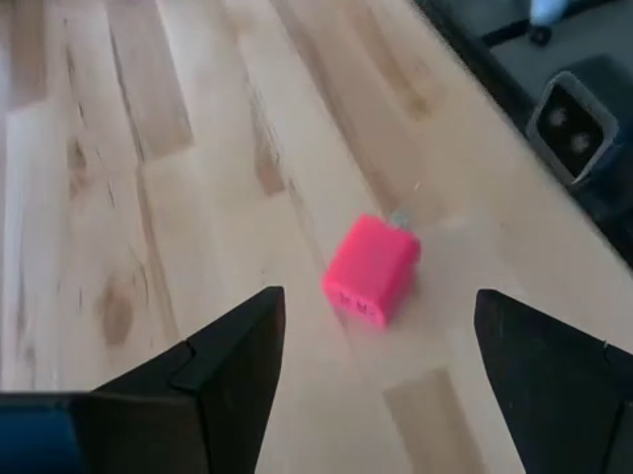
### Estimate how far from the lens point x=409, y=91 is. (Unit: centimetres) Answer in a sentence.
The camera sees point x=409, y=91 at a depth of 27.5 cm.

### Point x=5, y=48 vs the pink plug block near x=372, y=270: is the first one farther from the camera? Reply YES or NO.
YES

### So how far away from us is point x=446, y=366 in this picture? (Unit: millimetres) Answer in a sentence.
In camera coordinates, point x=446, y=366 has a depth of 191 mm.

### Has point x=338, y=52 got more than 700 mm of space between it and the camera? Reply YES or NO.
NO

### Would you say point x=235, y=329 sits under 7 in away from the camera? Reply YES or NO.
YES

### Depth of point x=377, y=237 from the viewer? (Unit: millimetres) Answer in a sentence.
Measured from the camera, point x=377, y=237 is 192 mm away.

